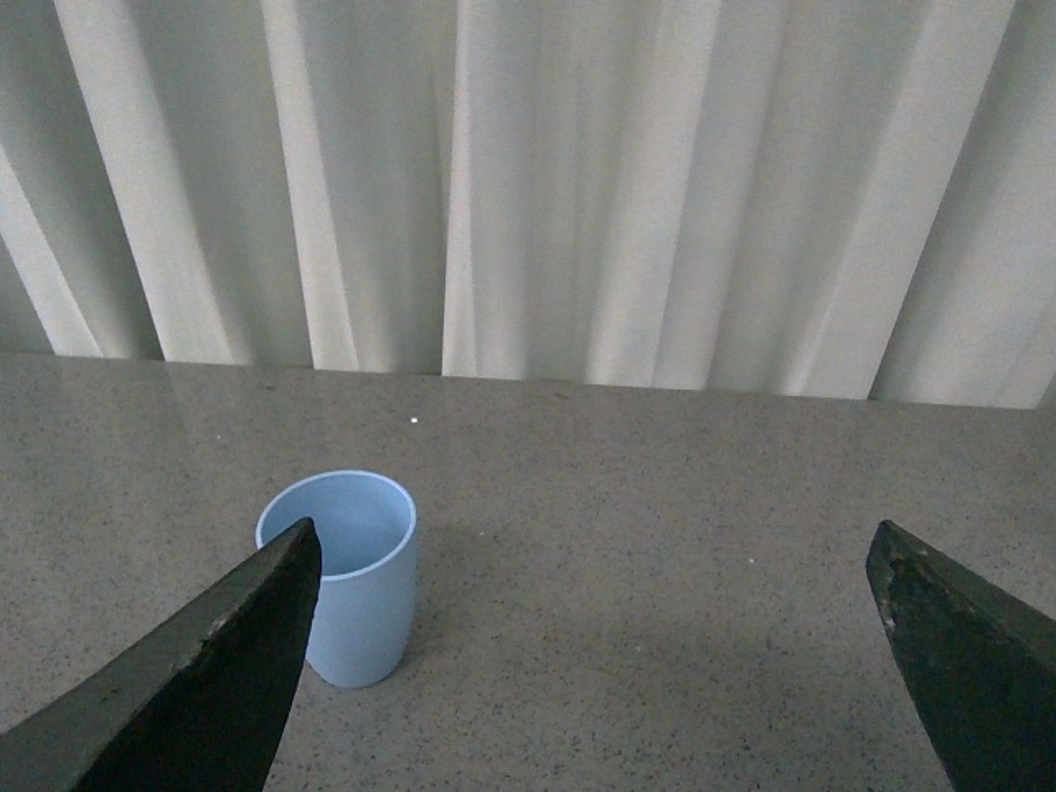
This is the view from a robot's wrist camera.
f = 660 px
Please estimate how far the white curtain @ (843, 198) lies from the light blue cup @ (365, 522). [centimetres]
47 cm
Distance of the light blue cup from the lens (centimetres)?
38 cm
